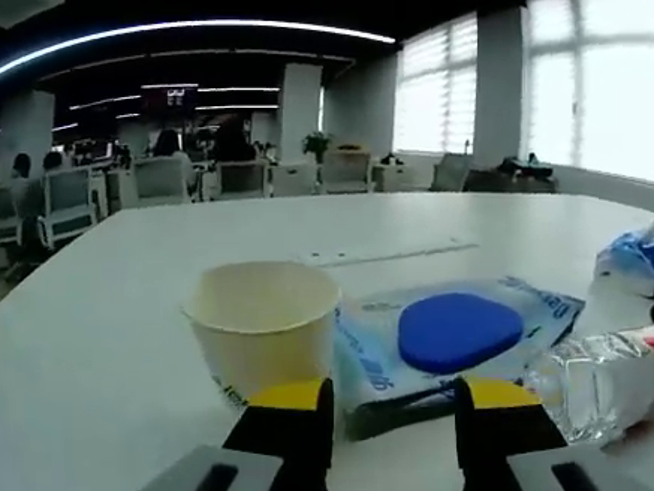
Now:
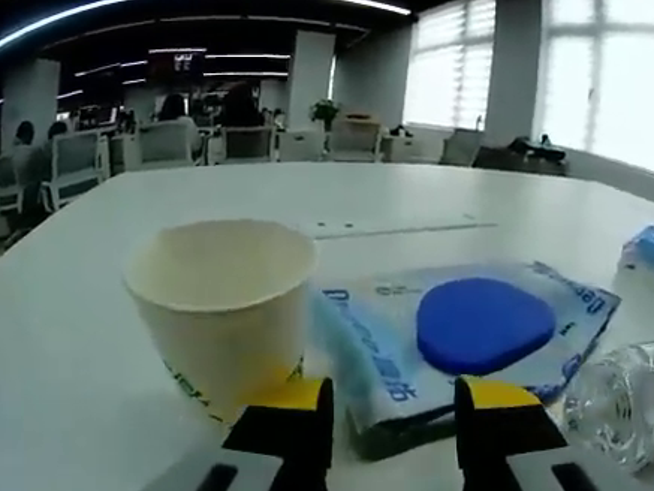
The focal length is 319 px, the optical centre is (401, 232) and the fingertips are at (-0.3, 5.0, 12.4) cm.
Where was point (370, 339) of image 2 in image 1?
[357, 344]
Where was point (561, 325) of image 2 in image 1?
[529, 329]
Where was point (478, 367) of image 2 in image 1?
[450, 365]
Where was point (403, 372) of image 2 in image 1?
[386, 369]
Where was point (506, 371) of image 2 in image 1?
[478, 369]
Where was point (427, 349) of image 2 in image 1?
[406, 352]
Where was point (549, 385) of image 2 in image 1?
[514, 377]
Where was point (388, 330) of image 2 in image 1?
[374, 338]
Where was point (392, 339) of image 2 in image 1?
[377, 344]
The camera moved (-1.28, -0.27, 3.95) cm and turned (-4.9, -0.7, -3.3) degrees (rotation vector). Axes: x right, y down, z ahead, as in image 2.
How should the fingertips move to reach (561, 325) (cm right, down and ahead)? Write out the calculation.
Match in image 1: (529, 329)
Lens distortion: too large to triangulate
Estimated depth ≈ 20.0 cm
Right of the camera ≈ 11.5 cm
Down from the camera ≈ 6.7 cm
Offset = (right, down, depth) - fingertips = (11.5, 6.7, 20.0) - (-0.3, 5.0, 12.4) = (11.8, 1.7, 7.6) cm
Would closing now pinch that exact spot? no
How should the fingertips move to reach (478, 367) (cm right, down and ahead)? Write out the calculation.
Match in image 1: (450, 365)
Lens distortion: too large to triangulate
Estimated depth ≈ 15.9 cm
Right of the camera ≈ 4.2 cm
Down from the camera ≈ 7.4 cm
Offset = (right, down, depth) - fingertips = (4.2, 7.4, 15.9) - (-0.3, 5.0, 12.4) = (4.5, 2.4, 3.5) cm
Would closing now pinch that exact spot? no
